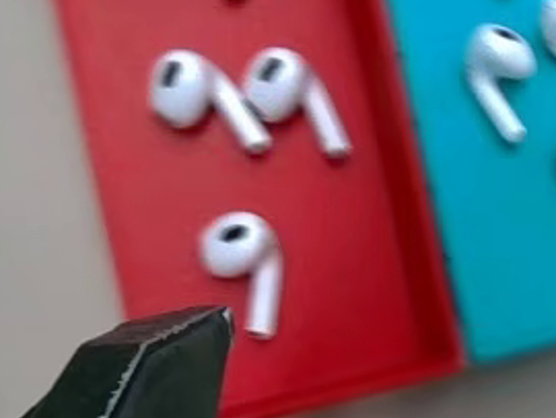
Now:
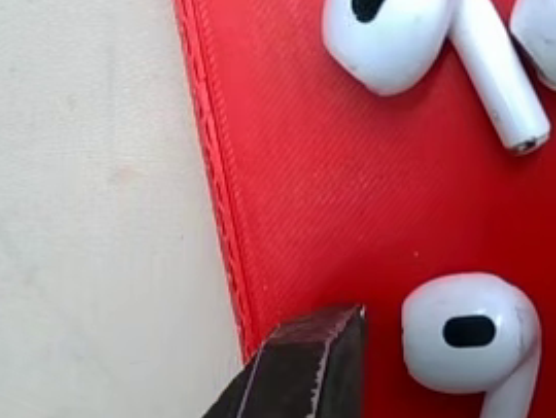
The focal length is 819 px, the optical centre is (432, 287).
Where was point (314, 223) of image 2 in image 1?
[150, 199]
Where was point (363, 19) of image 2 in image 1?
[166, 86]
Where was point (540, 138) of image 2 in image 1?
[262, 144]
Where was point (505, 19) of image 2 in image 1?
[240, 93]
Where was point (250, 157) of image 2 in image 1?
[113, 168]
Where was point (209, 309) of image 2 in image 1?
[92, 255]
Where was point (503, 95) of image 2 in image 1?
[241, 123]
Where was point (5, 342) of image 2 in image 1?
out of view
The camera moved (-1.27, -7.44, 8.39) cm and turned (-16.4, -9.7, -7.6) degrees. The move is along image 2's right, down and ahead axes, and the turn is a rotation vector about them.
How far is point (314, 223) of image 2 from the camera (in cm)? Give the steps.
In image 1: (150, 199)
Lens distortion: small
Without the rotation = (150, 199) rotated by (16.4, 9.7, 7.6) degrees = (313, -73)
Disparity in y = -73 − 223 = -296 px
Pixels from centre = -73 − 287 = -360 px
Depth = (focal length × move down − pixels from centre × move ahead) / disparity = (819 × (-7.44) − (-360) × 8.39) / (-296) = (-6093.36 − (-3020.4)) / (-296) = -3072.96 / (-296) = 10.4 cm
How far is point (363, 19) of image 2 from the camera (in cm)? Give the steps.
In image 1: (166, 86)
Lens distortion: small
Without the rotation = (166, 86) rotated by (16.4, 9.7, 7.6) degrees = (337, -204)
Disparity in y = -204 − 19 = -223 px
Pixels from centre = -204 − 287 = -491 px
Depth = (focal length × move down − pixels from centre × move ahead) / disparity = (819 × (-7.44) − (-491) × 8.39) / (-223) = (-6093.36 − (-4119.49)) / (-223) = -1973.87 / (-223) = 8.9 cm
